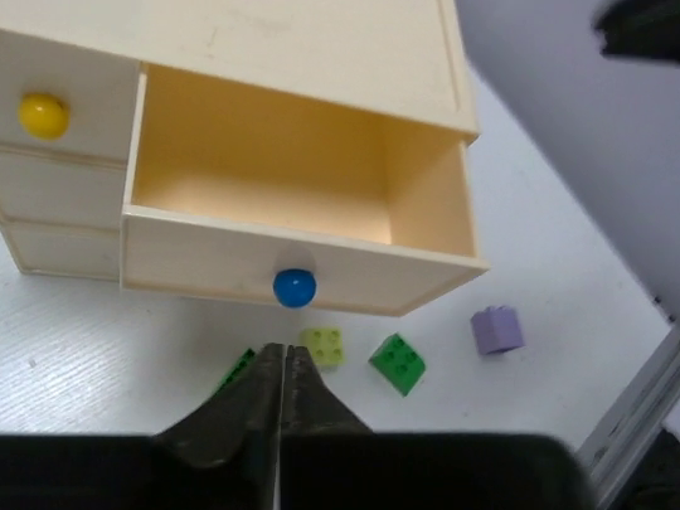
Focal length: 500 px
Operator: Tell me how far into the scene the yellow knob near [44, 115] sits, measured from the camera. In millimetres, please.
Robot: roughly 197 millimetres
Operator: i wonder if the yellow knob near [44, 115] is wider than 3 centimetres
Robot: no
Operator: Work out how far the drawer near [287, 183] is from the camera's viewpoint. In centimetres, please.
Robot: roughly 27.5 centimetres
